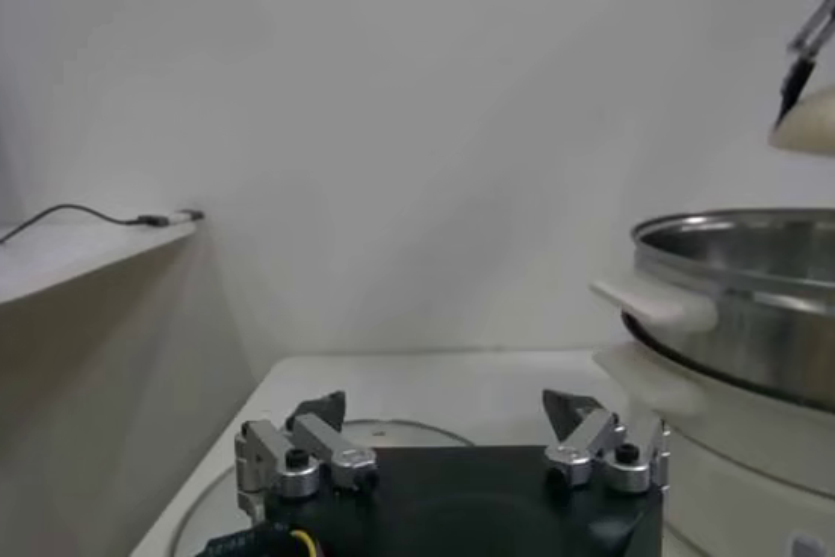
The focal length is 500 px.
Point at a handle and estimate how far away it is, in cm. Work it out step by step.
Location: (663, 304)
Opposite edges: (595, 283), (714, 323)
Size in the image = √((714 − 595)² + (323 − 283)²) = 126 px
Actual size ≈ 8.4 cm
Distance = focal length × actual size / size in the image = 500 × 8.4 / 126 = 33.3 cm
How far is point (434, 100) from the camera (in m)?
0.64
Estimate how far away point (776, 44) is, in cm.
59.5
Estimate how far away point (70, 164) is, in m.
0.69
